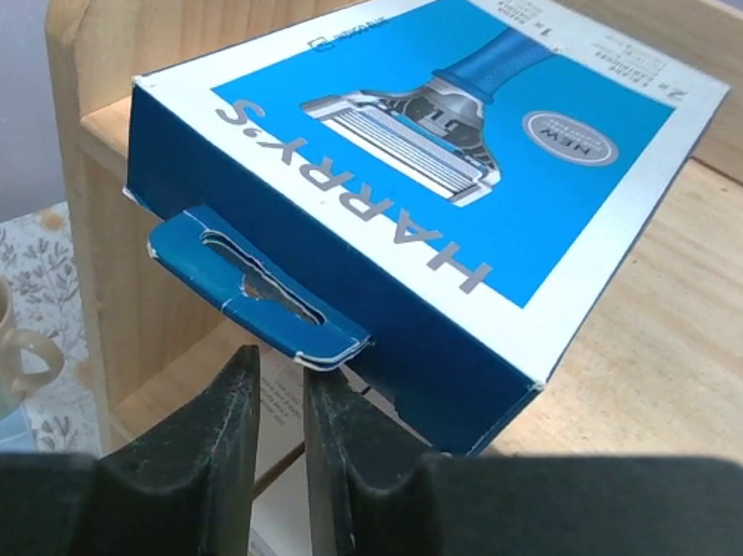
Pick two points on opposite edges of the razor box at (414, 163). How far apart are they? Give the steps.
Actual size ≈ 10.9 cm
Edge pixels: (228, 47), (606, 282)
Size in the image = √((606 - 228)² + (282 - 47)²) = 445 px
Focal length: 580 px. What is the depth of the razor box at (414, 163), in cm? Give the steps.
Depth = focal length × actual size / size in the image = 580 × 10.9 / 445 = 14.2 cm
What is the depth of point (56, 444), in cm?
54.9
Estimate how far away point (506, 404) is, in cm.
11.0
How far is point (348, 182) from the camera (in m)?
0.13
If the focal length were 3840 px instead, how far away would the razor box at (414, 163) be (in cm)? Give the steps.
Depth = focal length × actual size / size in the image = 3840 × 10.9 / 445 = 94.1 cm
